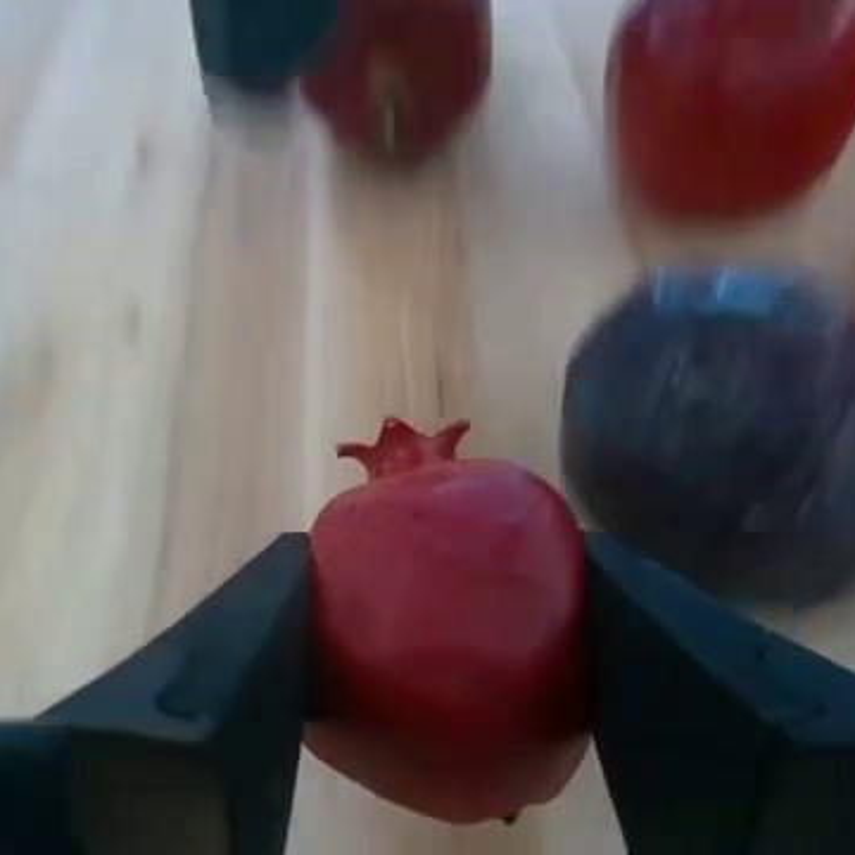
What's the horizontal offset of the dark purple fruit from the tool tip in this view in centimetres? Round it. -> right: 5
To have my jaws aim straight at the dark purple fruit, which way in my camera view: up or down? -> up
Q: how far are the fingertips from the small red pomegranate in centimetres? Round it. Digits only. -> 2
